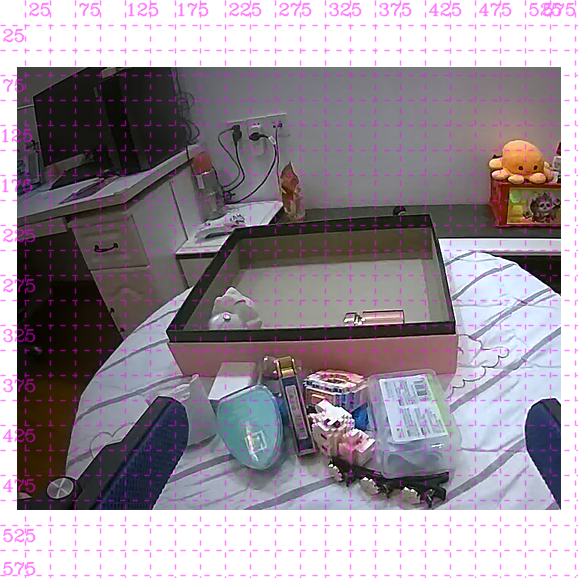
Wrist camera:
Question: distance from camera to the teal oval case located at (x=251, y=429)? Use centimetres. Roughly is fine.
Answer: 31

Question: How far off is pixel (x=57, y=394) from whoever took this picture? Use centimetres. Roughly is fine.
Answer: 154

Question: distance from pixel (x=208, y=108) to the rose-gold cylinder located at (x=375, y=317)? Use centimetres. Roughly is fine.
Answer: 138

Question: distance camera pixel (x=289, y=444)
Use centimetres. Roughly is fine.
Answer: 32

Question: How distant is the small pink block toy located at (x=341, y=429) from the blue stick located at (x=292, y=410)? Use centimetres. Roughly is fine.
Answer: 5

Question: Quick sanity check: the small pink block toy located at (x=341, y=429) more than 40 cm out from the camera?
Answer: nope

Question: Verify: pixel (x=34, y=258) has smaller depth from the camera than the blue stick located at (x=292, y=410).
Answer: nope

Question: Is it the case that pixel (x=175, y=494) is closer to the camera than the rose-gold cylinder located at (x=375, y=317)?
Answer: yep

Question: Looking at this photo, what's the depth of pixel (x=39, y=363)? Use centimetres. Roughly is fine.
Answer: 176

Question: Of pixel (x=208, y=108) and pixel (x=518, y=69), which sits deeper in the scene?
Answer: pixel (x=208, y=108)

